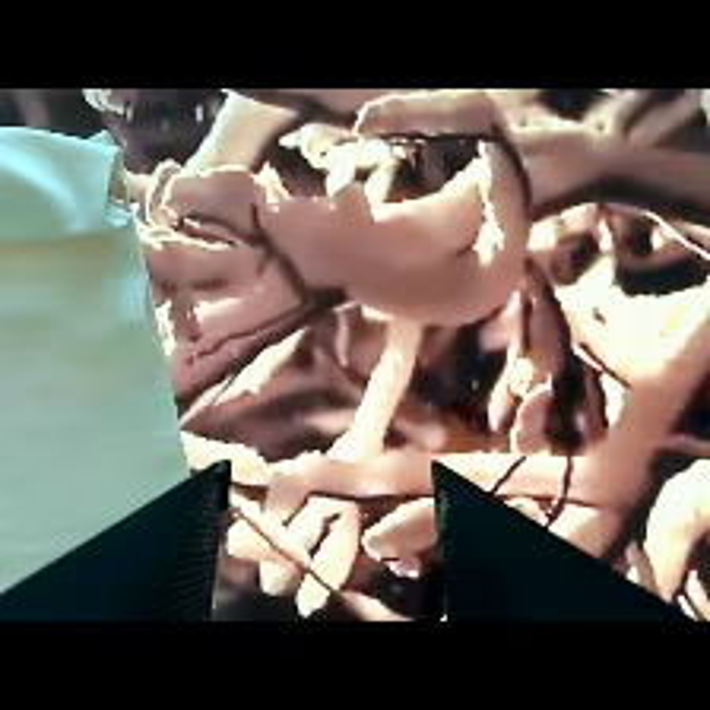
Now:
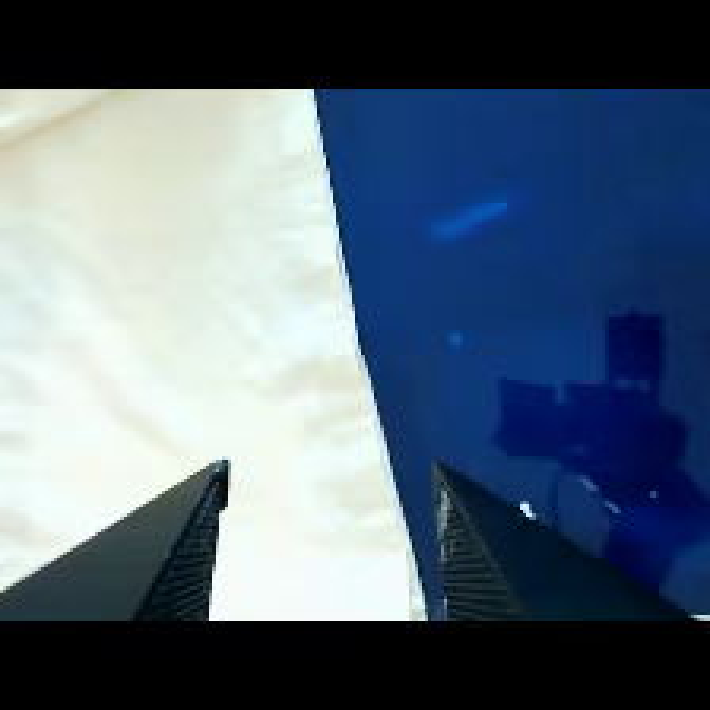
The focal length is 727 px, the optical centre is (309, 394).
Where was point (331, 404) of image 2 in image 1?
hidden
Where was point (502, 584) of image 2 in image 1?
on the gripper
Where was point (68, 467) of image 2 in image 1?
out of view
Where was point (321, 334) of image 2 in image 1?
hidden
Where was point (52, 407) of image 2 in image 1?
out of view
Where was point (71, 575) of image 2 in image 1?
on the gripper
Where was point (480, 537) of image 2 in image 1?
on the gripper
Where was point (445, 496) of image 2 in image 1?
on the gripper
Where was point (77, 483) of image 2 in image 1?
out of view
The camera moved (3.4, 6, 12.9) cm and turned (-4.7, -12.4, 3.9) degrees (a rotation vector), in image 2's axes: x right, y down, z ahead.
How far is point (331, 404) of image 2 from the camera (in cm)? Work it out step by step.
In image 1: hidden, so can't triangulate
Depth by eye ≈ 36.3 cm
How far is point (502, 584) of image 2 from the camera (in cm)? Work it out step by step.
In image 1: it moves with the camera, so can't triangulate
Depth by eye ≈ 11.4 cm
